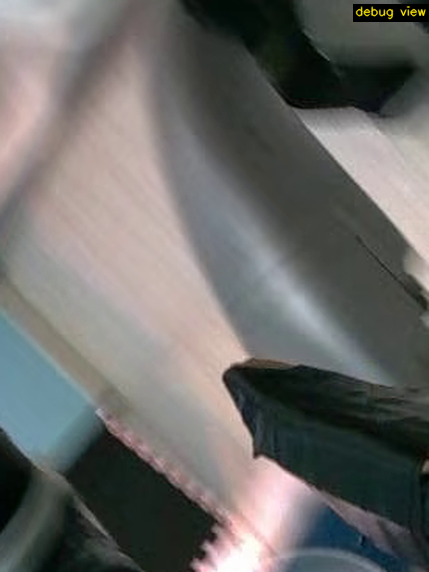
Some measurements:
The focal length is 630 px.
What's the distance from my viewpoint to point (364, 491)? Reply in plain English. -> Estimated at 7 cm.
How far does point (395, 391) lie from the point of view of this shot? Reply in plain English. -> Maybe 9 cm.
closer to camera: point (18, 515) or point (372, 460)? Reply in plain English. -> That's point (372, 460).
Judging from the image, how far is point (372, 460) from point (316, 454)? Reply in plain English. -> Around 1 cm.
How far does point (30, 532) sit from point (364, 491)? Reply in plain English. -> Best guess: 18 cm.
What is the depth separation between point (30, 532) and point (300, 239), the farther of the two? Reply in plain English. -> Roughly 8 cm.
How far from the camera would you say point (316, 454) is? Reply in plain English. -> About 8 cm from the camera.
